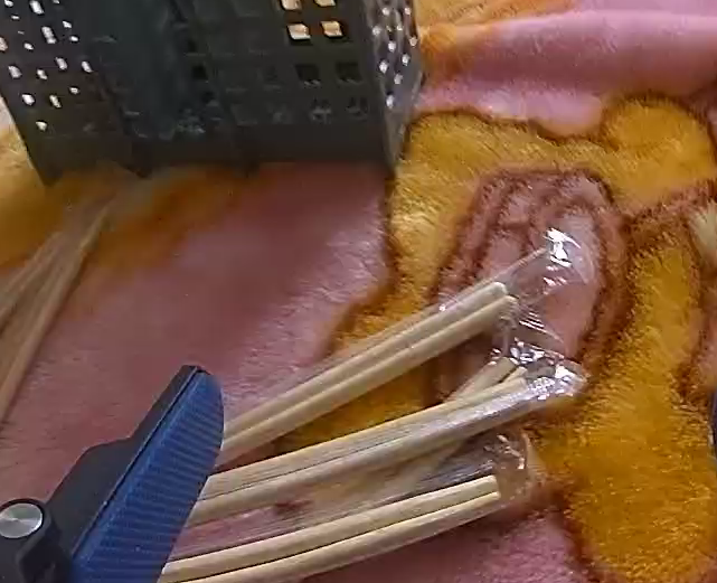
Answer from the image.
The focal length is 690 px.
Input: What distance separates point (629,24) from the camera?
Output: 248 millimeters.
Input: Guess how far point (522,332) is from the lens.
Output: 178 millimeters.
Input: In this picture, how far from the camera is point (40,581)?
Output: 73 millimeters.
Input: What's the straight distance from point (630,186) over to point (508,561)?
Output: 126 millimeters.
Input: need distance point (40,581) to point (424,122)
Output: 216 millimeters.
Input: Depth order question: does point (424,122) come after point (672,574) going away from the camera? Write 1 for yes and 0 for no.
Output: 1
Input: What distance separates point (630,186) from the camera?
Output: 206 millimeters.
